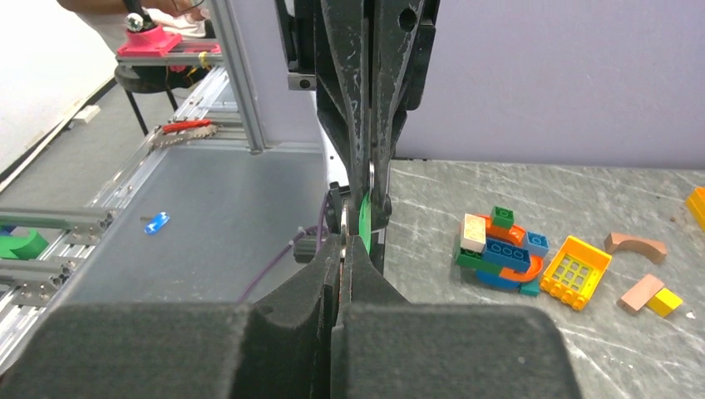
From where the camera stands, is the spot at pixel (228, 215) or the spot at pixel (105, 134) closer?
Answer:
the spot at pixel (228, 215)
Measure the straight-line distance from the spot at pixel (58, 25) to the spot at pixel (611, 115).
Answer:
314.3 centimetres
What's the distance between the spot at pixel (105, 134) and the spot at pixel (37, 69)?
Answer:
55.1 centimetres
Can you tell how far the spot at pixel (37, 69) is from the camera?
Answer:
223.2 centimetres
